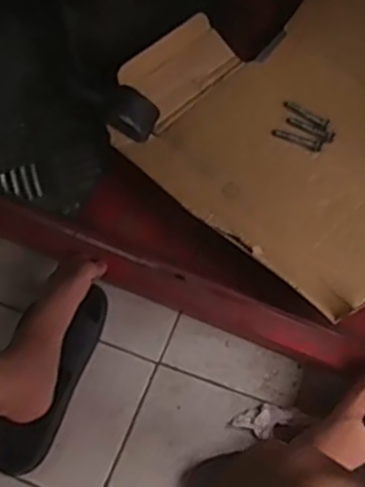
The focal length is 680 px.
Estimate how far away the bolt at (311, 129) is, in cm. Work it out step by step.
Edge pixels: (284, 120), (334, 140)
Real size: about 4.4 cm
Size in pixels = sqrt((334 - 284)^2 + (140 - 120)^2) = 54 px
Distance = focal length * real size / size in pixels = 680 * 4.4 / 54 = 55.4 cm
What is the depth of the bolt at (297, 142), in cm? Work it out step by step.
Edge pixels: (270, 132), (322, 148)
Real size: about 4.4 cm
Size in pixels = sqrt((322 - 270)^2 + (148 - 132)^2) = 54 px
Distance = focal length * real size / size in pixels = 680 * 4.4 / 54 = 55.4 cm
